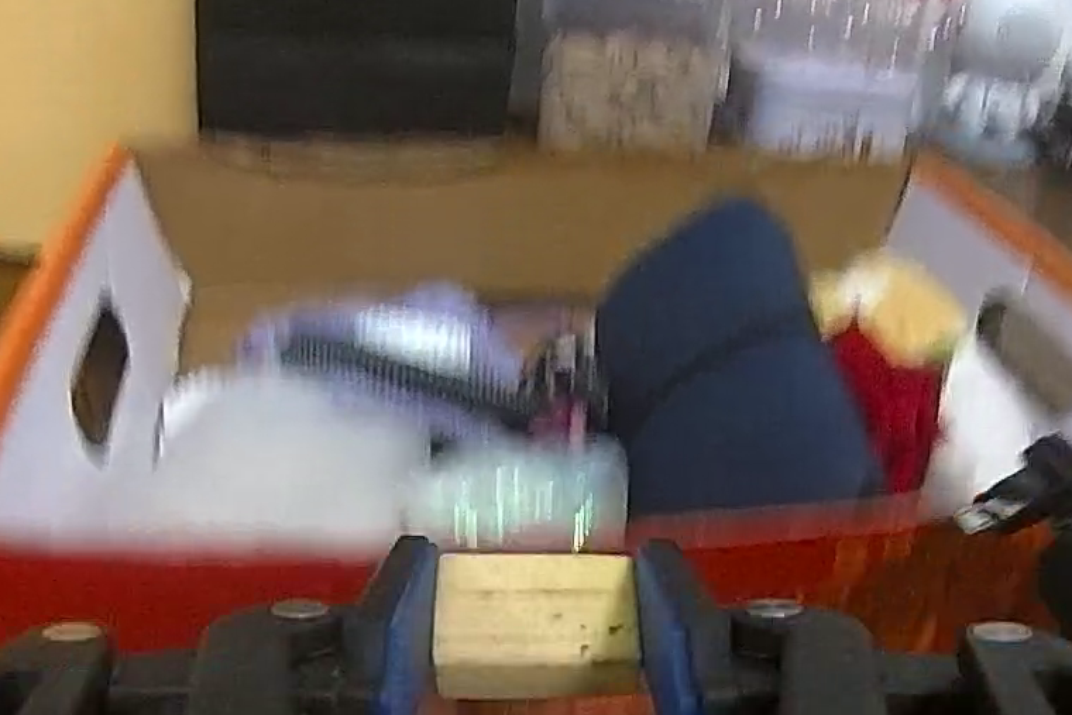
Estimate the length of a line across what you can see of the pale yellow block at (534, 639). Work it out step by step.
Actual size ≈ 1.9 cm
Edges: (534, 555), (535, 702)
Size in pixels = √((535 - 534)² + (702 - 555)²) = 147 px
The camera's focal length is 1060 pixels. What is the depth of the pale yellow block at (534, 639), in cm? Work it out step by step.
Distance from the camera = focal length · actual size / size in pixels = 1060 · 1.9 / 147 = 13.7 cm
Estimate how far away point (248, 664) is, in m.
0.09
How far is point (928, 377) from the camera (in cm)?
27.9
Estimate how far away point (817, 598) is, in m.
0.21
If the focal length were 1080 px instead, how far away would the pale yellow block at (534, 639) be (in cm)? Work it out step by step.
Distance from the camera = focal length · actual size / size in pixels = 1080 · 1.9 / 147 = 14.0 cm
